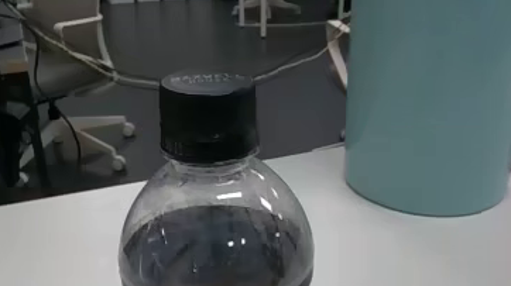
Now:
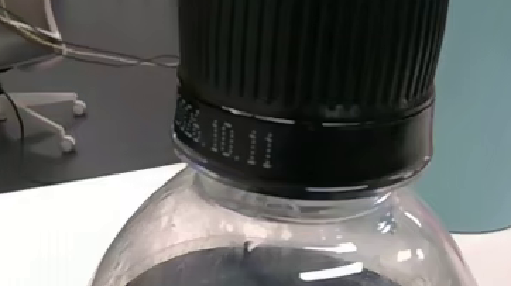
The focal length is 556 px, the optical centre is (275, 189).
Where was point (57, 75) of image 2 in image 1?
[108, 99]
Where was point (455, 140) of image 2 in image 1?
[427, 142]
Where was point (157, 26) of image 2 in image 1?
[200, 50]
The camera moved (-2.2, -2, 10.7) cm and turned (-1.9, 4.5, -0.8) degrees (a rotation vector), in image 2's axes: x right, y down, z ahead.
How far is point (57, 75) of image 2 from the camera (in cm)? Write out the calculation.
In image 1: (108, 99)
Lens distortion: small
Without the rotation = (108, 99) rotated by (1.9, -4.5, 0.8) degrees = (59, 75)
Parallax in x = 59 − 57 = 2 px, too small to triangulate
Depth by eye ≈ 312.5 cm
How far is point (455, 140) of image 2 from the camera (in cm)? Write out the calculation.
In image 1: (427, 142)
Lens distortion: small
Without the rotation = (427, 142) rotated by (1.9, -4.5, 0.8) degrees = (382, 126)
Parallax in x = 382 − 455 = -73 px
Pixels from centre = 382 − 275 = 107 px
Depth = (focal length × move right − pixels from centre × move ahead) ÷ parallax = (556 × (-2.2) − 107 × 10.7) ÷ (-73) = (-1223.2 − 1144.9) ÷ (-73) = -2368.1 ÷ (-73) = 32.4 cm
